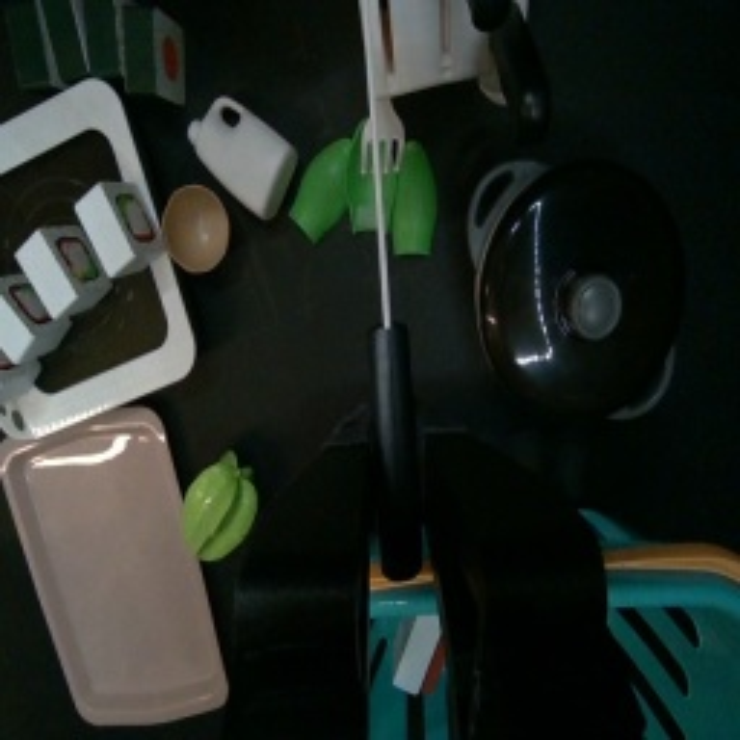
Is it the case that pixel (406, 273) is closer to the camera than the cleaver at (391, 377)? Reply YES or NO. NO.
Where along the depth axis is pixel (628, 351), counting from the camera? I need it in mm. Depth: 248 mm.
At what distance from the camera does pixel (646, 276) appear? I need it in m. I'd say 0.240 m.
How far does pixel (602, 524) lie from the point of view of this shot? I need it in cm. About 30.3 cm from the camera.
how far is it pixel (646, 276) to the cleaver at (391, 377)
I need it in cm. They're about 19.4 cm apart.
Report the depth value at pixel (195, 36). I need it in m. Roughly 0.289 m.
